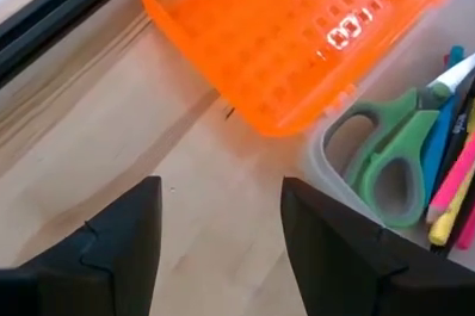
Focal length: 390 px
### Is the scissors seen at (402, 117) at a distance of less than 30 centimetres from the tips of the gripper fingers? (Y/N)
Y

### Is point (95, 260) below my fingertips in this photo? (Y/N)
Y

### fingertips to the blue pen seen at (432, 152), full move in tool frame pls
14.3 centimetres right / 4.1 centimetres down / 13.0 centimetres forward

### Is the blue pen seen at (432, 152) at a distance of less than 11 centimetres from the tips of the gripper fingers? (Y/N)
N

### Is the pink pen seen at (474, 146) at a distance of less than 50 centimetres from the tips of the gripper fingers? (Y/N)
Y

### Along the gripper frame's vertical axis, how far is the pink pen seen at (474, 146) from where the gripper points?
3.8 centimetres down

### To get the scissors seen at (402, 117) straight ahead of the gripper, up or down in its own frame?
down

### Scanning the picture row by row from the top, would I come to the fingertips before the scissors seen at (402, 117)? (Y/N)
N

